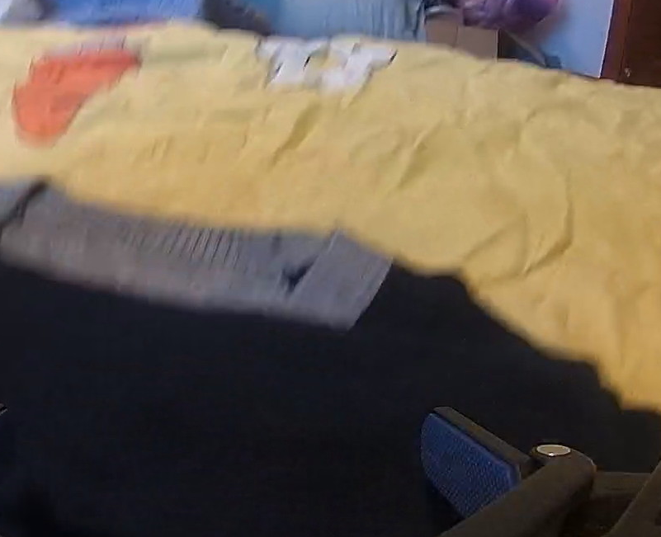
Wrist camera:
- What's the distance from my viewpoint to pixel [476, 140]?
A: 9.4 cm
B: 4.9 cm
C: 18.0 cm
D: 34.4 cm
- D
- What's the distance from my viewpoint to pixel [350, 501]?
A: 15.1 cm
B: 32.2 cm
C: 7.1 cm
- A
- What's the distance from my viewpoint to pixel [416, 252]?
A: 68.4 cm
B: 16.6 cm
C: 42.6 cm
D: 26.6 cm
- D
- What's the distance from my viewpoint to pixel [92, 20]?
A: 61.5 cm
B: 130.9 cm
- A
- What's the distance from my viewpoint to pixel [359, 176]?
A: 62.4 cm
B: 31.0 cm
- B
